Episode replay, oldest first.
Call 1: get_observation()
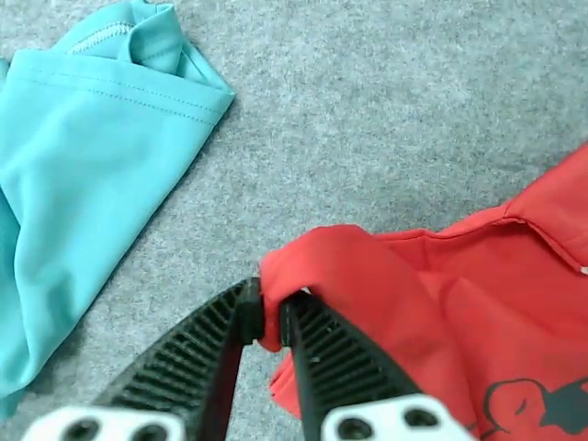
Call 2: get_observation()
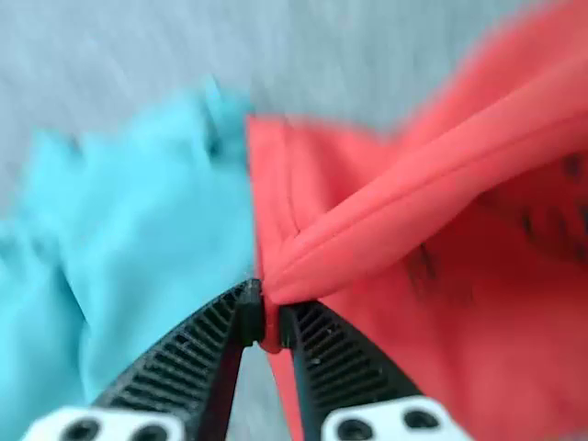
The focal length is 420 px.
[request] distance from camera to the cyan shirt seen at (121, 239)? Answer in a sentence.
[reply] In camera coordinates, the cyan shirt seen at (121, 239) has a depth of 18.1 cm.
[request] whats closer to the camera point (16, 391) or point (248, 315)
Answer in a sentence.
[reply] The nearer to the camera, of point (16, 391) and point (248, 315), is point (248, 315).
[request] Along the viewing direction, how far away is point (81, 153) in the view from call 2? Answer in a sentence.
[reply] The distance between the lens and point (81, 153) in the view from call 2 is 19.6 cm.
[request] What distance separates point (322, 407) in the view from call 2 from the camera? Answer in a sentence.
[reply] Point (322, 407) in the view from call 2 is at a depth of 8.0 cm.
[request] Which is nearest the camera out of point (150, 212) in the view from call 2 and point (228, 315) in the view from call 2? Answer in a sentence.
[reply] Out of point (150, 212) in the view from call 2 and point (228, 315) in the view from call 2, closest to the camera is point (228, 315) in the view from call 2.
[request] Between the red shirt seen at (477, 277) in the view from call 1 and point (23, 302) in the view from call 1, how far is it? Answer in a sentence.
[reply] The red shirt seen at (477, 277) in the view from call 1 lies at a distance from point (23, 302) in the view from call 1 of about 20.9 cm.
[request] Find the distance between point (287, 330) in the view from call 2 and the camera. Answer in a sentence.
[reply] The camera is separated from point (287, 330) in the view from call 2 by 11.5 cm.
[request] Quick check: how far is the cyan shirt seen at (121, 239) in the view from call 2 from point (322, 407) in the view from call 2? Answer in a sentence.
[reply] Taking depth into account, the cyan shirt seen at (121, 239) in the view from call 2 and point (322, 407) in the view from call 2 are 13.0 cm apart.
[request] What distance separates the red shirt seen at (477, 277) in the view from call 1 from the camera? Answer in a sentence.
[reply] Measured from the camera, the red shirt seen at (477, 277) in the view from call 1 is 18.2 cm away.
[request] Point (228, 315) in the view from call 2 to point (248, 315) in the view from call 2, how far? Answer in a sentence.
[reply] The straight-line distance between point (228, 315) in the view from call 2 and point (248, 315) in the view from call 2 is 0.8 cm.
